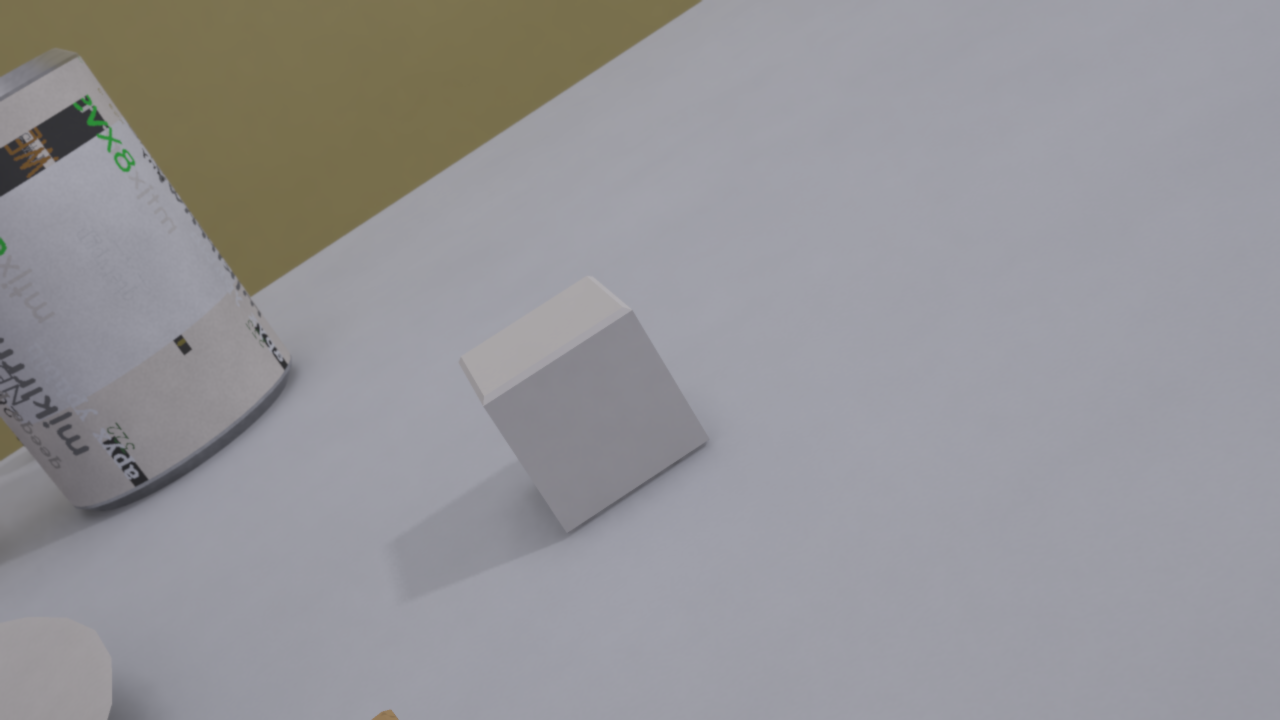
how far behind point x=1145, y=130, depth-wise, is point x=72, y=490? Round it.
0.14 metres
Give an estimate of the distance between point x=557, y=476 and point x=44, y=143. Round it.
0.20 metres
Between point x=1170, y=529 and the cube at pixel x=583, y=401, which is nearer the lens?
point x=1170, y=529
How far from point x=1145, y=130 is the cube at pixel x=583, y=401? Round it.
0.11 metres
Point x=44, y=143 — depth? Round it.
0.37 metres
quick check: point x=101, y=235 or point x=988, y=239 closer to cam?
point x=988, y=239
